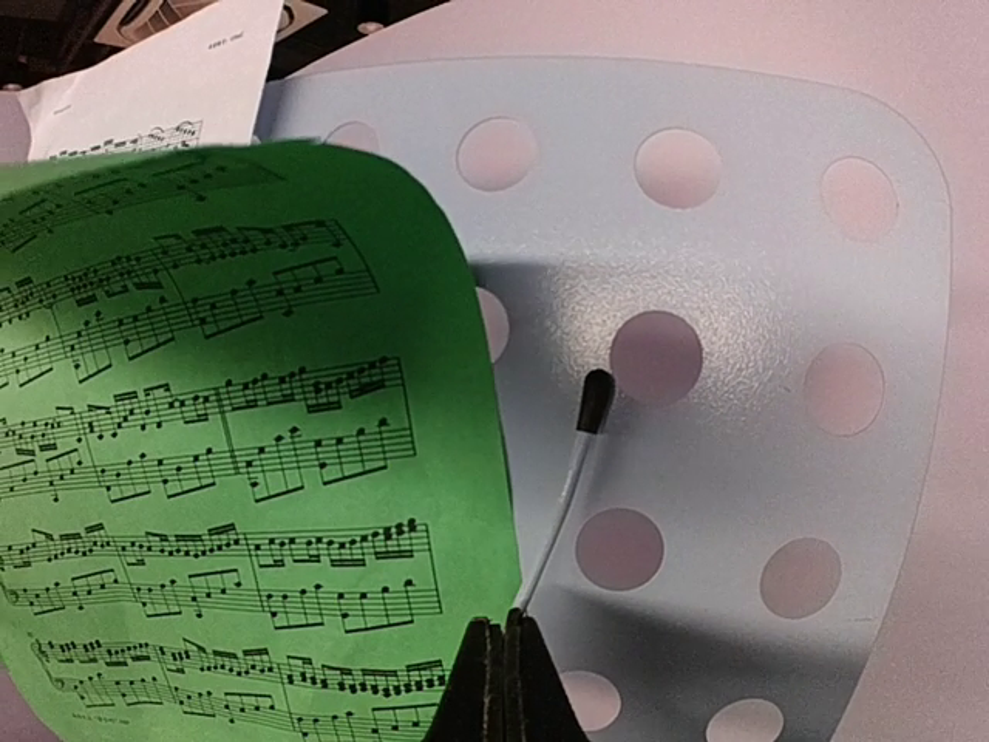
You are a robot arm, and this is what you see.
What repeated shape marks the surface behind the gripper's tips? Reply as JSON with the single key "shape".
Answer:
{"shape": "circle"}
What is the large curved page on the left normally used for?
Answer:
It is normally read by a musician to know which notes to play.
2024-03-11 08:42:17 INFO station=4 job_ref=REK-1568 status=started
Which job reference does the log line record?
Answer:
The job reference in the log line is REK-1568.
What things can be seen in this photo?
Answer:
Green sheet music, white printed paper, a pale grey panel, a thin white stick or wire with a black tip, black gripper tips
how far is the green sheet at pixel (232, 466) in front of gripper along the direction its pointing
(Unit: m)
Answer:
The green sheet at pixel (232, 466): 0.028 m.
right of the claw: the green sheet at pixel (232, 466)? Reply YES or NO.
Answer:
NO.
